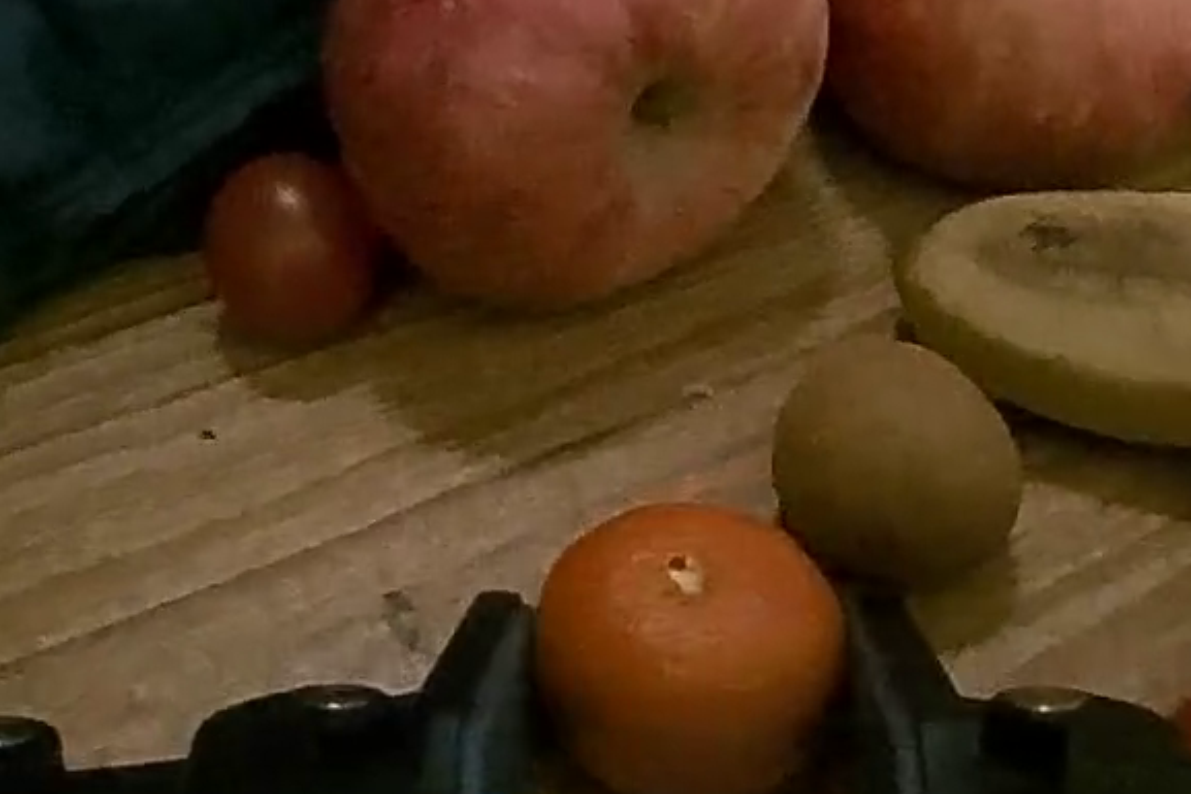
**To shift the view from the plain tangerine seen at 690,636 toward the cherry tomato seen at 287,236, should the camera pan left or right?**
left

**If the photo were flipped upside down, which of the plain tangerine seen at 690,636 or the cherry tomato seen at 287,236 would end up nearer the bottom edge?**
the cherry tomato

